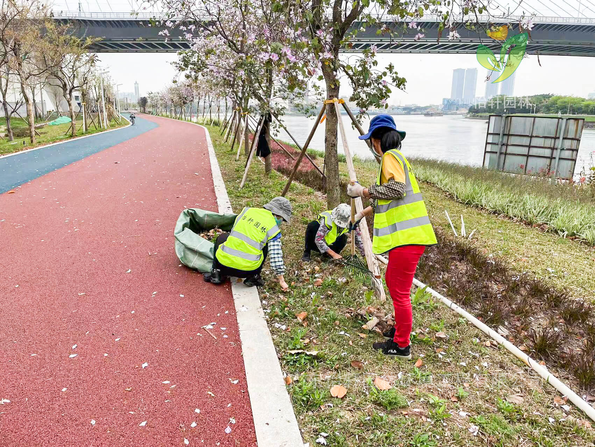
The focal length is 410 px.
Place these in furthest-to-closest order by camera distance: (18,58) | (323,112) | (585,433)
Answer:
(18,58) → (323,112) → (585,433)

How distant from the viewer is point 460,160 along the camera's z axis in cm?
2259

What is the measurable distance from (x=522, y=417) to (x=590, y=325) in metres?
1.80

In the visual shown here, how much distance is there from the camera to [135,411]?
8.82 feet

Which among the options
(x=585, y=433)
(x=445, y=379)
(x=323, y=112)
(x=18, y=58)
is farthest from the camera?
(x=18, y=58)

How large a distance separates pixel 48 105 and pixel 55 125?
17.5 metres

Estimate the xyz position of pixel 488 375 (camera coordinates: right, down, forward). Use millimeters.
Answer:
(1469, 1167, 3169)

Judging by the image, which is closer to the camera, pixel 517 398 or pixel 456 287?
pixel 517 398

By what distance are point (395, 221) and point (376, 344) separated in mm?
1088

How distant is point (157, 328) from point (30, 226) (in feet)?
13.0

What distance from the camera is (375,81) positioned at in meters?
5.94

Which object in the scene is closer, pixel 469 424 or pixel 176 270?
pixel 469 424

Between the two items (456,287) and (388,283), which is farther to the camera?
(456,287)

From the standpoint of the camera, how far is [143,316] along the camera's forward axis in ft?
12.6

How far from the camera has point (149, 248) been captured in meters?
5.56

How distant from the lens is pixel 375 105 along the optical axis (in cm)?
600

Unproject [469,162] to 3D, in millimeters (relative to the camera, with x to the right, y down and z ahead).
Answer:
(9332, -3321, 22340)

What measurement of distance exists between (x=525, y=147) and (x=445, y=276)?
50.7 feet

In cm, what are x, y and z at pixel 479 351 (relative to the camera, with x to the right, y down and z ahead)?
(153, 107, 347)

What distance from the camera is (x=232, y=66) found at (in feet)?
34.2

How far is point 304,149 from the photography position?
6551 mm

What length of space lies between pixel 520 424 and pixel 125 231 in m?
5.51

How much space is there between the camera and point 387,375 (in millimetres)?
3134
